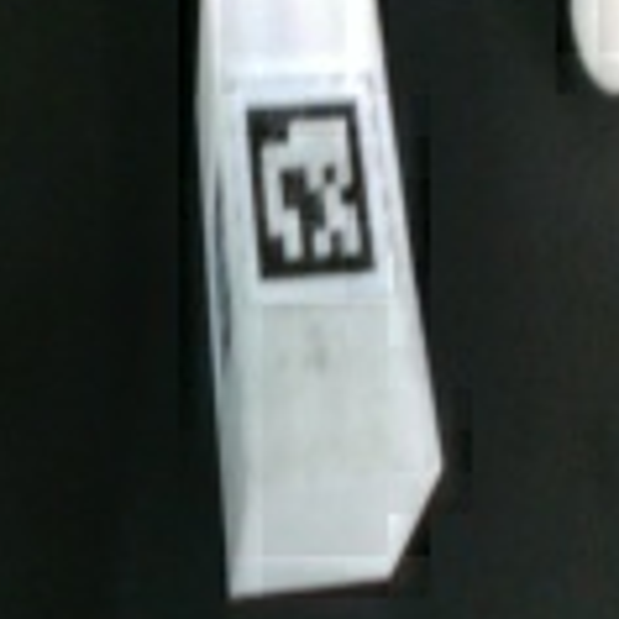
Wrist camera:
### I want to know how far pixel <217, 348> is from the camera. Report lengths in centimeters. No need to be exact.
15 centimeters

### For this photo, is pixel <548, 139> or pixel <243, 149> closer to the camera?
Pixel <243, 149>

### Need depth of pixel <159, 605> from the camera. Report lengths in centimeters. No need to be exact.
15 centimeters

